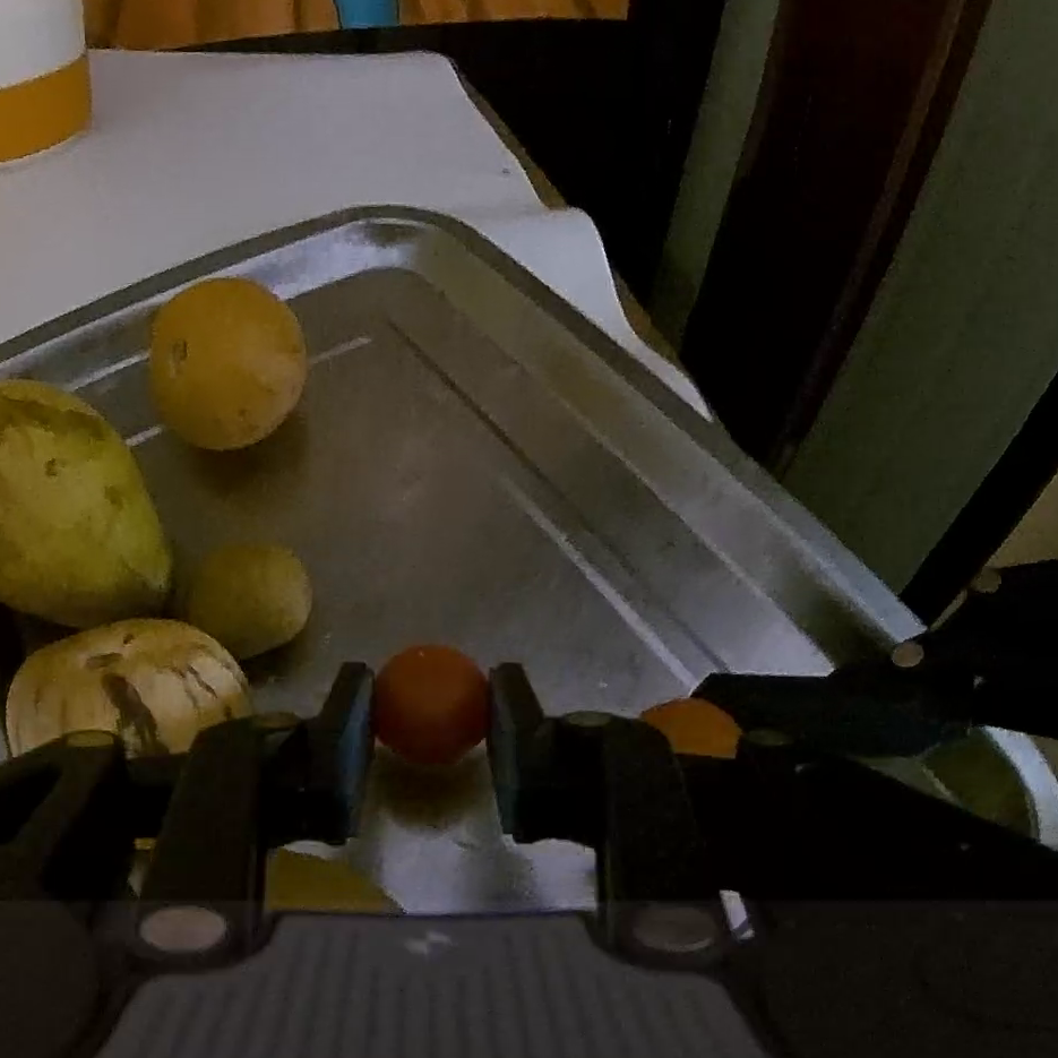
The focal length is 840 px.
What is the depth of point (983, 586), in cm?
15.0
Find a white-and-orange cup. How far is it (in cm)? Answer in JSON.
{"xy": [8, 71], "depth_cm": 31.3}
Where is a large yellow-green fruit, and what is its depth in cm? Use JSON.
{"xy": [42, 507], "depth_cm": 16.8}
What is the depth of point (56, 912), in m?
0.060
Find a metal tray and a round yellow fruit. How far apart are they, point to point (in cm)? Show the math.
Metal tray: pixel (535, 489), depth ≈ 23.0 cm
Round yellow fruit: pixel (225, 363), depth ≈ 21.2 cm
Gap across the image ≈ 8.8 cm
Depth gap = 23.0 - 21.2 = 1.8 cm
Straight-line distance = √(gap across the image² + depth gap²) = √(8.8² + 1.8²) = 9.0 cm
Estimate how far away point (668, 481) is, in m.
0.227
